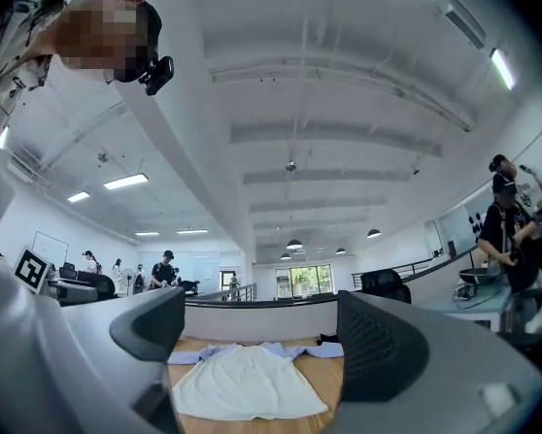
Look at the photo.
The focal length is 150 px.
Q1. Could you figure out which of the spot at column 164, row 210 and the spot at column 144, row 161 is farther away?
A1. the spot at column 164, row 210

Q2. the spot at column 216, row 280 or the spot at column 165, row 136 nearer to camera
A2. the spot at column 165, row 136

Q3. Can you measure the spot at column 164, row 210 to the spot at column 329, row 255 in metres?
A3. about 7.55 metres

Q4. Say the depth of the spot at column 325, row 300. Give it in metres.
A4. about 0.97 metres

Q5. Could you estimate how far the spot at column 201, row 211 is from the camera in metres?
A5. about 5.12 metres

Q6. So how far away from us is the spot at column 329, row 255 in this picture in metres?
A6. about 6.95 metres

